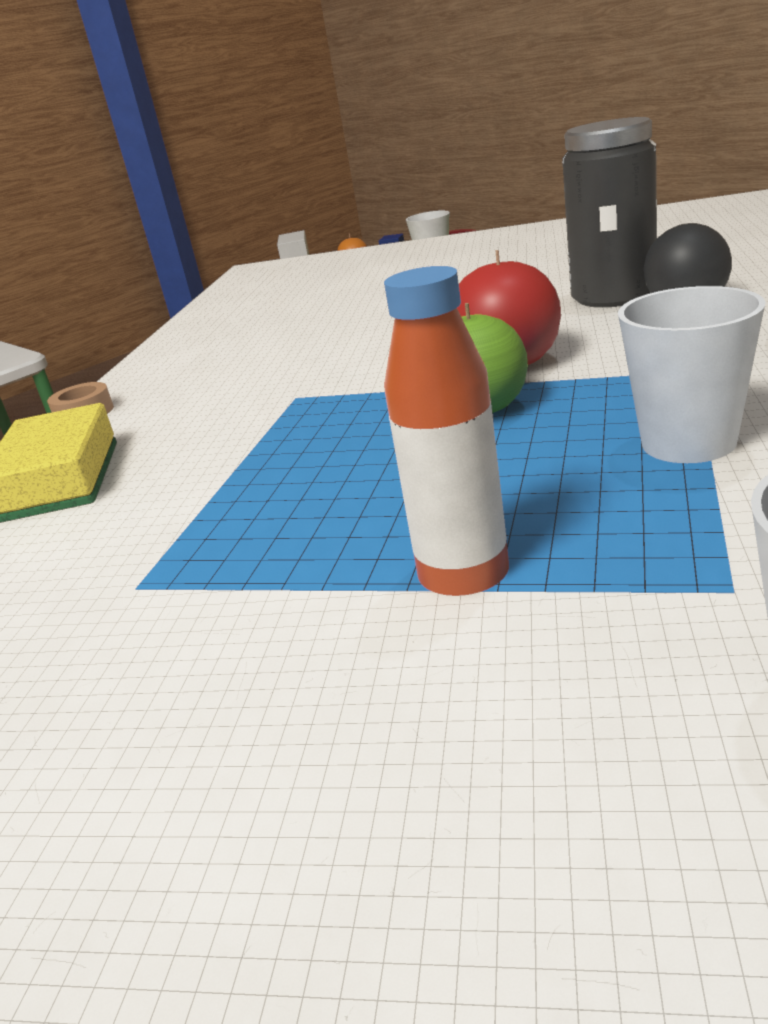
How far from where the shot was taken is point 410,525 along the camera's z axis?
389 mm

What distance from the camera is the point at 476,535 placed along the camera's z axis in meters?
0.376

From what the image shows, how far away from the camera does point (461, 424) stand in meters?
0.350

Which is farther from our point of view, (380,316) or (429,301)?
(380,316)

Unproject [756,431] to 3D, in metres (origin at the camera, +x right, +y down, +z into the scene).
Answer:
(0.214, -0.046, 0.483)

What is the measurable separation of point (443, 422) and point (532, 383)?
272 millimetres

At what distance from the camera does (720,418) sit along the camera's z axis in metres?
0.446

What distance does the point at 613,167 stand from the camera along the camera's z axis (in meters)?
0.664

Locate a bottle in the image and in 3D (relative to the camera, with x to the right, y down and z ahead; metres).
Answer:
[443, 436], at (0.025, -0.031, 0.351)

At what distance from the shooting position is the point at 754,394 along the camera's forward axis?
0.526 metres

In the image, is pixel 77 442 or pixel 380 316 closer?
pixel 77 442

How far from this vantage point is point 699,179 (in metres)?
2.773

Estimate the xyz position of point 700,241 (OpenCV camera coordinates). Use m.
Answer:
(0.242, -0.206, 0.643)

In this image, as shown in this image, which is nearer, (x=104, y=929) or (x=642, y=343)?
(x=104, y=929)

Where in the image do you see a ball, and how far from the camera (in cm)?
(688,259), 64.3 cm

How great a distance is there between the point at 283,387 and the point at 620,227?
0.304 m

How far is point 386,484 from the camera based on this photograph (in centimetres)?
50.2

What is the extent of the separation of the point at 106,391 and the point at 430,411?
44.0 centimetres

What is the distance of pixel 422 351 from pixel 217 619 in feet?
0.545
